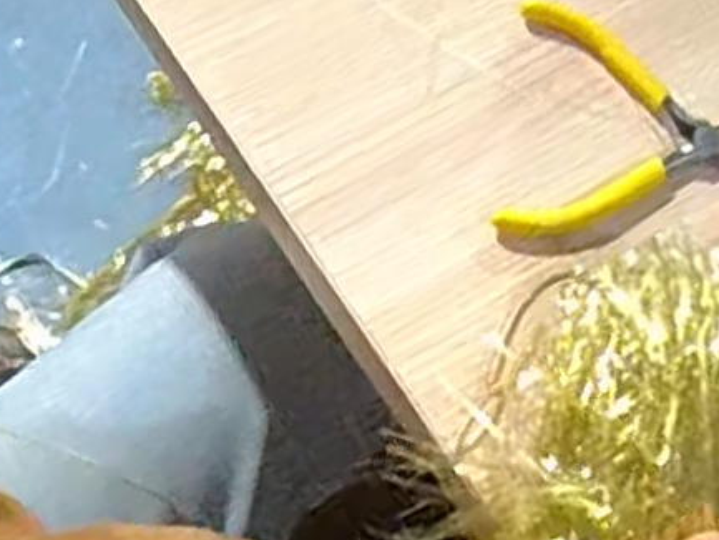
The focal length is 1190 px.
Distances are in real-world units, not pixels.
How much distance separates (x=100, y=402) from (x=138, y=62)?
0.816 metres

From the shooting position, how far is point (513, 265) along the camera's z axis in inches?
15.78

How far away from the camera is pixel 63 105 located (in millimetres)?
1314

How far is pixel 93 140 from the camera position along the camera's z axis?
1.291m

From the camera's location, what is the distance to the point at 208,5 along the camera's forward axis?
0.447 meters

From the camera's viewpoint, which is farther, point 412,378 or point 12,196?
point 12,196

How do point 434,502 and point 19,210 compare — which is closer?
point 434,502

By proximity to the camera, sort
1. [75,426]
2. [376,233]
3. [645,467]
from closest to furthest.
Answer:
1. [645,467]
2. [376,233]
3. [75,426]

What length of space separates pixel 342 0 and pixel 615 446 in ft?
0.677

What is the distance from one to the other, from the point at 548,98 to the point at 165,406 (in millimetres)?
240

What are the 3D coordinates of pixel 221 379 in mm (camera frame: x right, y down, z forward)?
(-66, 53, 572)

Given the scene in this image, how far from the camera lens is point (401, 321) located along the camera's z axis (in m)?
0.390

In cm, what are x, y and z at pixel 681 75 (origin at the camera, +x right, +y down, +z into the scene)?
(11.9, -7.2, 43.9)

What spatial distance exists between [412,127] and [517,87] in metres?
0.043

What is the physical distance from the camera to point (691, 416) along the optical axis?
1.094ft

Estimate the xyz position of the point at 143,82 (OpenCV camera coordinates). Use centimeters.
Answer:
(-23.5, -20.4, 129.3)

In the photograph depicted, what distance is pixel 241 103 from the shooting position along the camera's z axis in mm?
428

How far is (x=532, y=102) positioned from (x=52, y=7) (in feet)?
3.422

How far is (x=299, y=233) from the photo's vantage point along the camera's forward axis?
408 millimetres

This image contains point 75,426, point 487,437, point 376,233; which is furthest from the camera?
point 75,426

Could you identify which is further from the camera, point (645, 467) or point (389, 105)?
point (389, 105)

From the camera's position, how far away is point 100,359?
1.893ft

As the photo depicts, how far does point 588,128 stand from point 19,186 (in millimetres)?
954
